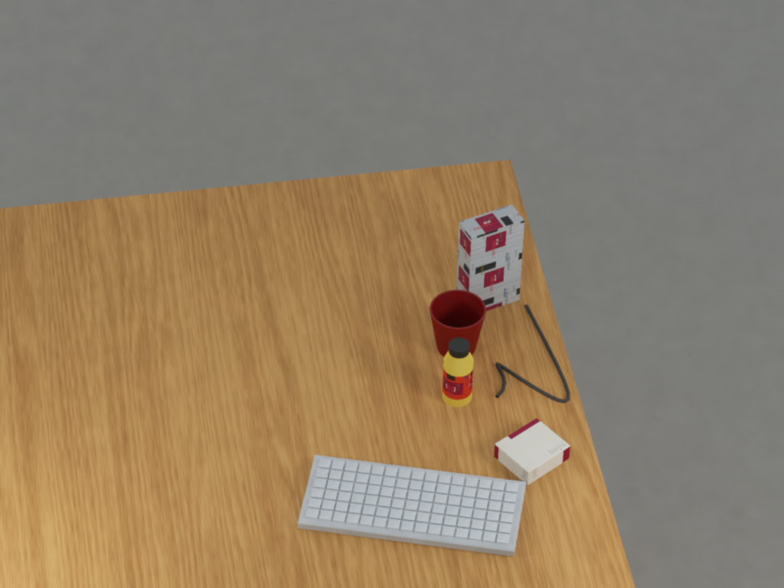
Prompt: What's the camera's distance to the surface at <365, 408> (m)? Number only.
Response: 3.73

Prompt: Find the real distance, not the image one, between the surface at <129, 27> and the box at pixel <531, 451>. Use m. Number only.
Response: 2.18

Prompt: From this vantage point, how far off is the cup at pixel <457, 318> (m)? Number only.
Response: 3.83

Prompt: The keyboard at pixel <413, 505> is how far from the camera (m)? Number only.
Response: 3.58

